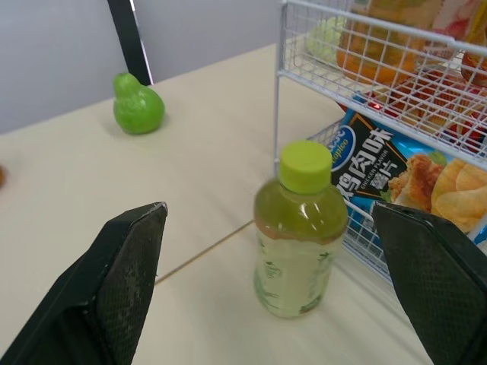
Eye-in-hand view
(1) Is the green pear toy at (x=139, y=108)'s width under 5.4in?
Solution: Yes.
